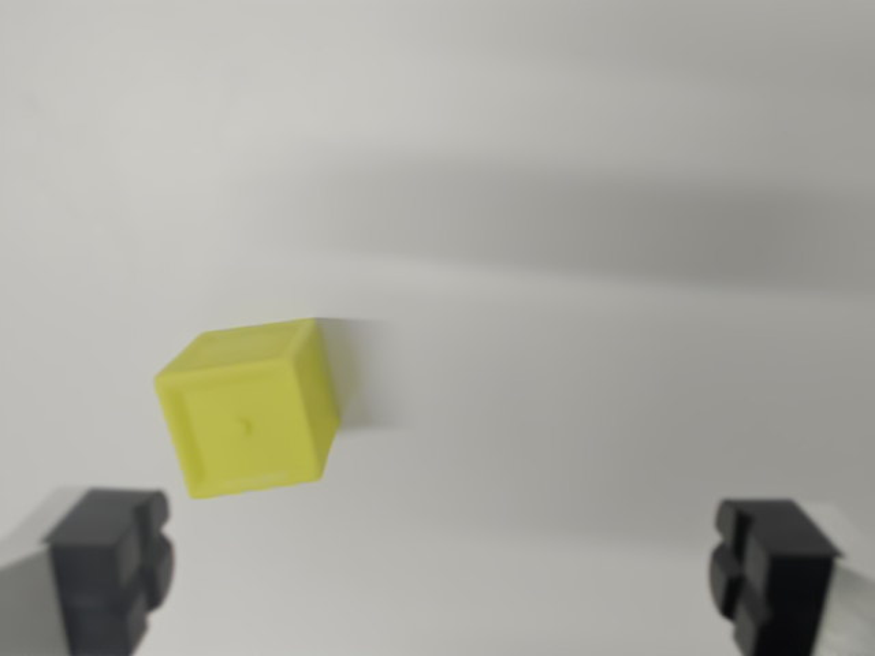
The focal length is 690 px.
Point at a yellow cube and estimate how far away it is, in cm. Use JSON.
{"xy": [248, 397], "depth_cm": 27.4}
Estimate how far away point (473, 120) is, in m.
0.29
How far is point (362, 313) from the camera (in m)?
0.32
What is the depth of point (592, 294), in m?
0.31
